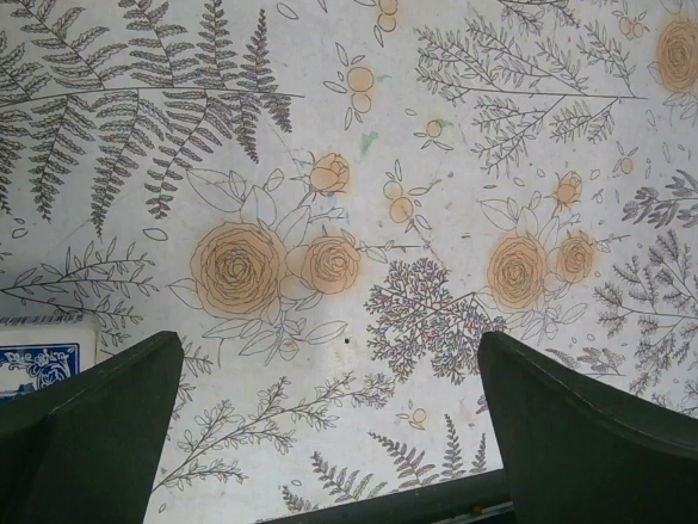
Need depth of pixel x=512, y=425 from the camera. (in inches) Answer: Around 4.8 in.
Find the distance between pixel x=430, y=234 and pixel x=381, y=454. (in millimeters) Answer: Best guess: 109 mm.
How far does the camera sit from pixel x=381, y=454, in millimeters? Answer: Depth: 247 mm.
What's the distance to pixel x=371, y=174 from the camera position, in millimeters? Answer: The camera is 234 mm from pixel x=371, y=174.
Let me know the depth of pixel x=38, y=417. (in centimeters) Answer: Depth: 8.1 cm.
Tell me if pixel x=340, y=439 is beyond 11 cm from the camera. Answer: Yep
